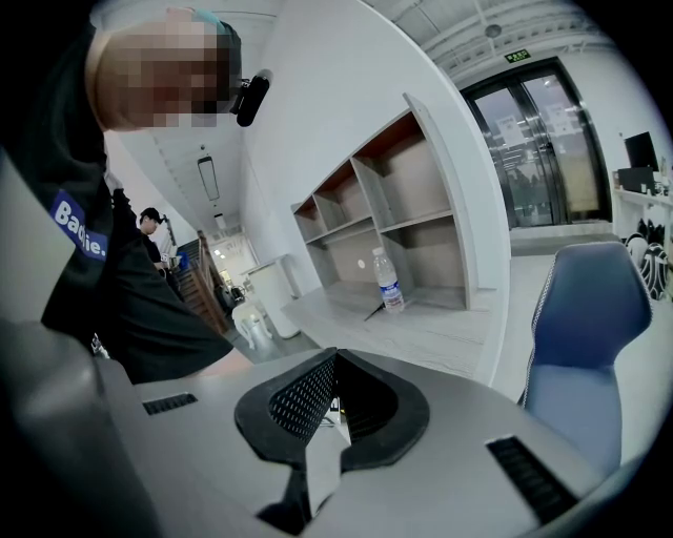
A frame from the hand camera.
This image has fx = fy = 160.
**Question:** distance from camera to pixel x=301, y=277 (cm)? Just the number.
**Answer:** 171.9

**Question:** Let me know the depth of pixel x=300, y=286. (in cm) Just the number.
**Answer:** 185.1

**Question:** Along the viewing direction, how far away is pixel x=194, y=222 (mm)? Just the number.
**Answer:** 2693

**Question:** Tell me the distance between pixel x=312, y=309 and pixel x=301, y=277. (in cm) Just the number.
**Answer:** 95.7

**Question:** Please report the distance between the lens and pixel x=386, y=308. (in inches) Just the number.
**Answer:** 21.8

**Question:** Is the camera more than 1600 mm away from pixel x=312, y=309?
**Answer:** no

